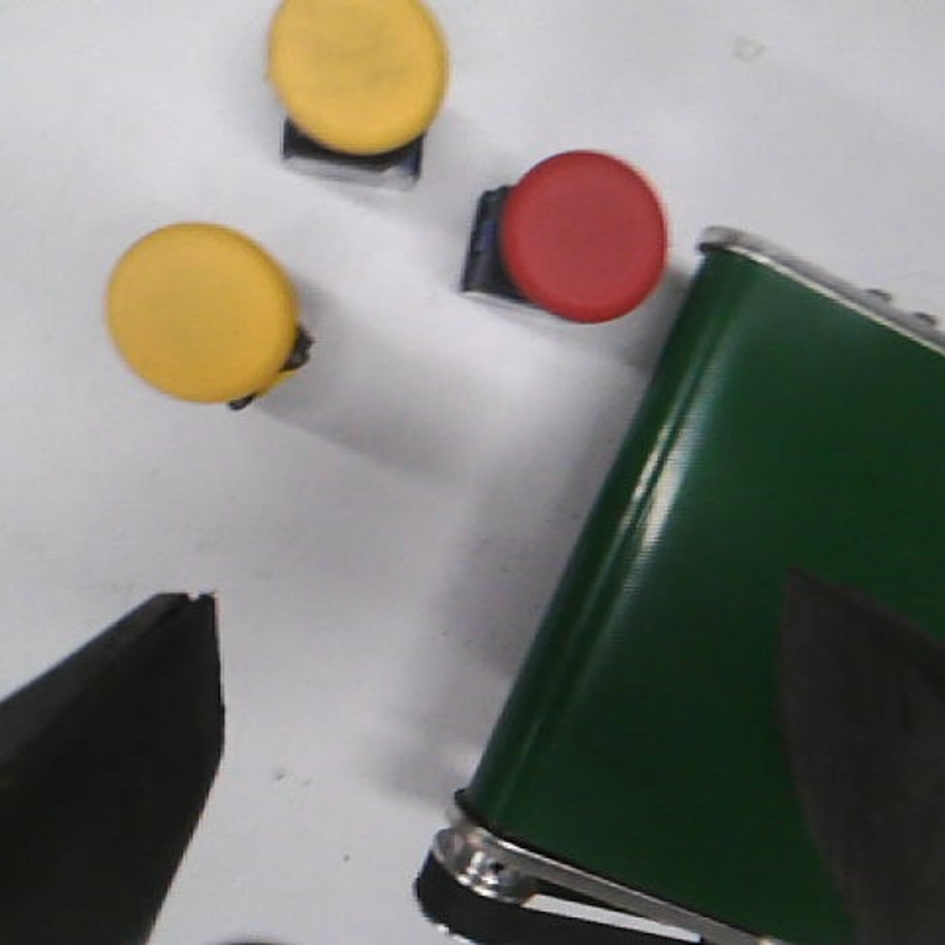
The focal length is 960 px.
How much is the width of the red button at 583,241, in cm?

3.7 centimeters

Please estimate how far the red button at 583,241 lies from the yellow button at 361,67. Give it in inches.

2.4 inches

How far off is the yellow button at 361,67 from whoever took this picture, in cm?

20.5 centimeters

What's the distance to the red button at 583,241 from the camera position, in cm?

21.4 centimeters

